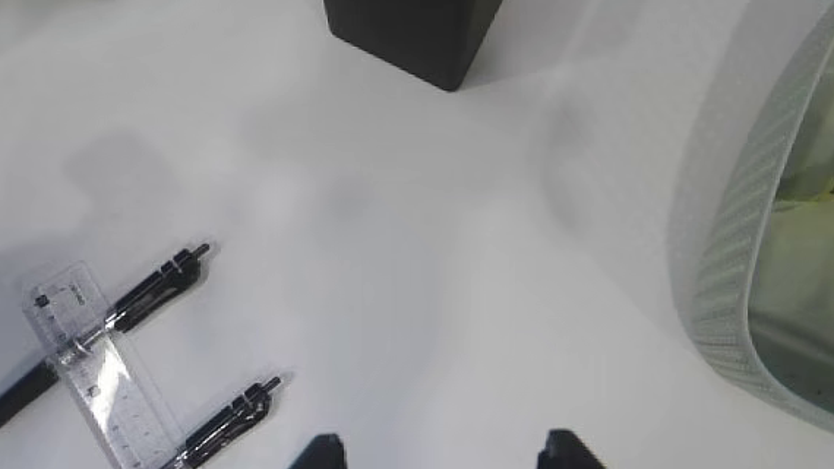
If x runs from the photo's left edge rightward, is the ruler at (68, 307)'s x minus the pen at (246, 411)'s x negative?
A. yes
B. no

A

To move the ruler at (68, 307) toward the middle of the image, do I slide it left or right?
A. right
B. left

A

If the camera rolled a full turn around its lens axis, which side of the image would the pen at (246, 411) be on, right or left?
A. left
B. right

A

If the picture were mirrored top-to-bottom, would the ruler at (68, 307) then sit nearer the top edge than the pen at (246, 411)?
A. no
B. yes

A

